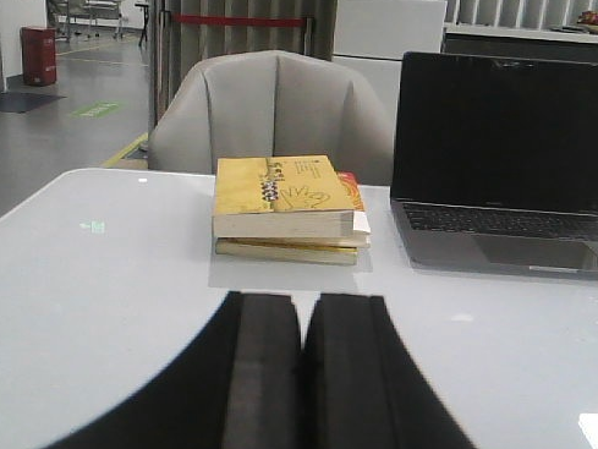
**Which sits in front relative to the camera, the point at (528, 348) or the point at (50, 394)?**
the point at (50, 394)

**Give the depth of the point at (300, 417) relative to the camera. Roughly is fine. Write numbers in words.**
eight centimetres

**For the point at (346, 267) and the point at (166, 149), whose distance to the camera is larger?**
the point at (166, 149)

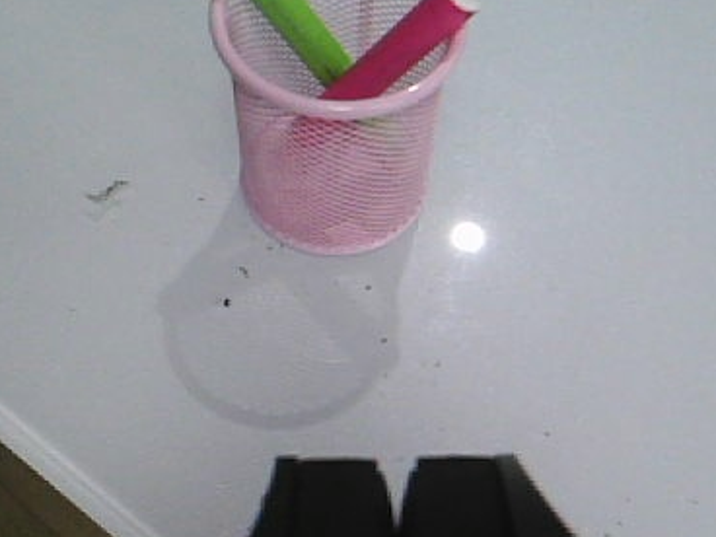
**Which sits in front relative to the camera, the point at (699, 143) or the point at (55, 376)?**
the point at (55, 376)

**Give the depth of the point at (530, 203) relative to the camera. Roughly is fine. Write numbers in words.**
forty-two centimetres

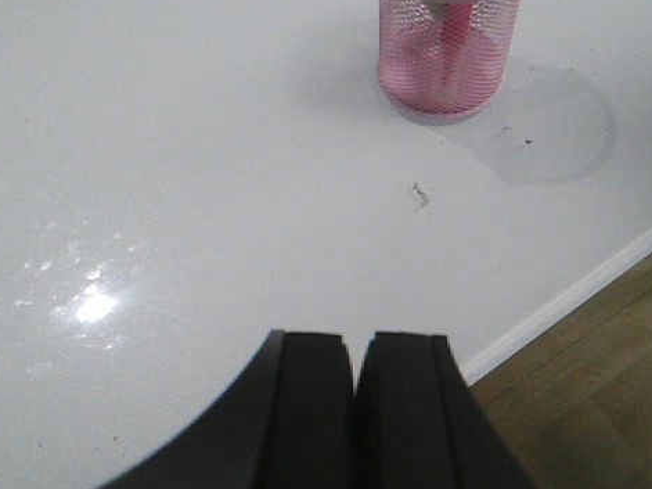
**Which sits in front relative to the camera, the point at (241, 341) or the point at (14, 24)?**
the point at (241, 341)

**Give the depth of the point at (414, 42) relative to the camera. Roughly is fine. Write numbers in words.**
thirty-six centimetres

